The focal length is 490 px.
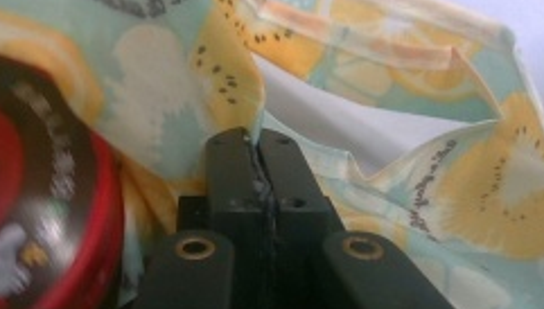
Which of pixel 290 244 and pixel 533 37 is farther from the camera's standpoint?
pixel 533 37

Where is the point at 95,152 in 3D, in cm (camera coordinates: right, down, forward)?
(-3.0, 0.0, 8.1)

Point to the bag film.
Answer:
(231,59)

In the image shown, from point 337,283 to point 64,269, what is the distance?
0.040 meters

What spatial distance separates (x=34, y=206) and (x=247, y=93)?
0.044 meters

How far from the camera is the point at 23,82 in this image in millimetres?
83

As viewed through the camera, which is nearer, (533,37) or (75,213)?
(75,213)

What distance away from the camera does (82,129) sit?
7.9 cm

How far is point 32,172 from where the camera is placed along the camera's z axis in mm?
76

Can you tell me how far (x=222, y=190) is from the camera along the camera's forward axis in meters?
0.081

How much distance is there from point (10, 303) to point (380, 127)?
143 millimetres

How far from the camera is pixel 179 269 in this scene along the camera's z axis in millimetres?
64

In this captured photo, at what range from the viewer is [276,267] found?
0.077 m

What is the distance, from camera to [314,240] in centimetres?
7.7

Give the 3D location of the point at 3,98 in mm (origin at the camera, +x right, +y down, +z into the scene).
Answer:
(-48, -10, 83)

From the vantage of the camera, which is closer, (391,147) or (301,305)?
(301,305)

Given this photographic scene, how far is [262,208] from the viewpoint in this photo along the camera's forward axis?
3.06 inches
